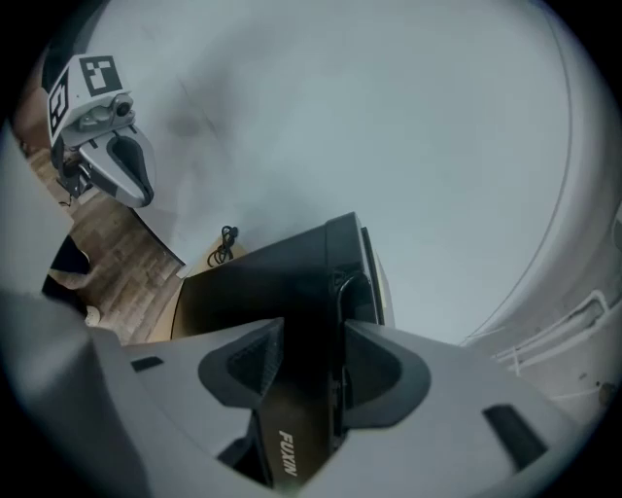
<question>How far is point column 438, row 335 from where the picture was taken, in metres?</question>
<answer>1.075 metres</answer>
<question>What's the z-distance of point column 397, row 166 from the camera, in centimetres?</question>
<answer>30.5 centimetres</answer>
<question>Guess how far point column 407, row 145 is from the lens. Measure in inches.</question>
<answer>10.4 inches</answer>
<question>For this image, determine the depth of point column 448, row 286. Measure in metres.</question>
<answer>0.577 metres</answer>
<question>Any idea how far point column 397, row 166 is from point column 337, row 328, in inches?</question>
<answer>15.0 inches</answer>
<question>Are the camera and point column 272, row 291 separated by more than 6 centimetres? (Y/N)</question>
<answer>Y</answer>
